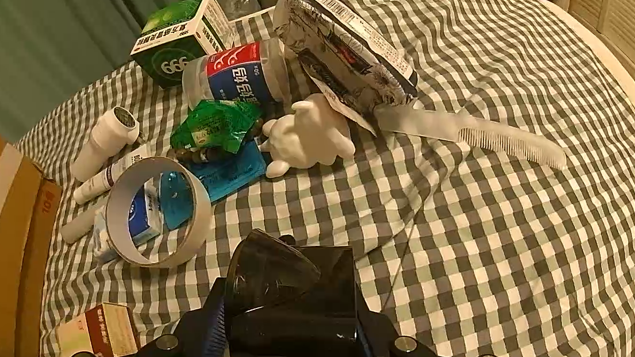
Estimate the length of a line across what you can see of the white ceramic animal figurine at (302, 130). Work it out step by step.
Real span ~ 4.7 cm
Opposite edges: (296, 102), (311, 166)
Apparent span = sqrt((311 - 296)**2 + (166 - 102)**2) = 66 px
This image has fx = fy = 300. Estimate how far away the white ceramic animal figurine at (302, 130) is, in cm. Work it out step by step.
Depth = focal length * real span / apparent span = 300 * 4.7 / 66 = 21.4 cm
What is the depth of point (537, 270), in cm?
13.8
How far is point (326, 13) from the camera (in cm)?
16.6
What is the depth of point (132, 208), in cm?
22.7
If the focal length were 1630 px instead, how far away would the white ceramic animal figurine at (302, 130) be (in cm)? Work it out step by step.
Depth = focal length * real span / apparent span = 1630 * 4.7 / 66 = 116.1 cm
